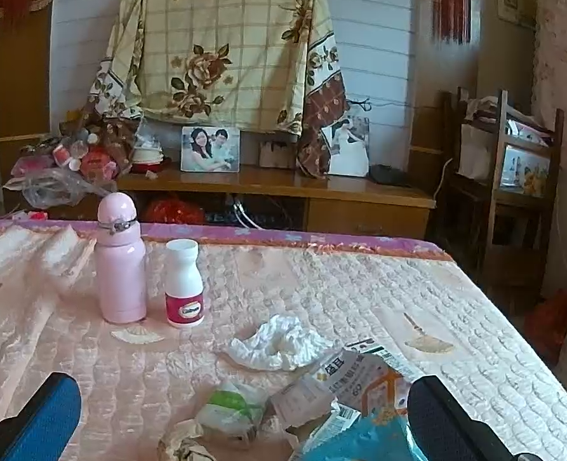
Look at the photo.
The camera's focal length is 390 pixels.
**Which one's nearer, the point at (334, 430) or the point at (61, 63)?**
the point at (334, 430)

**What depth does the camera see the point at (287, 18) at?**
4.8 feet

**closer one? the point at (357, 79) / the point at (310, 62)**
the point at (310, 62)

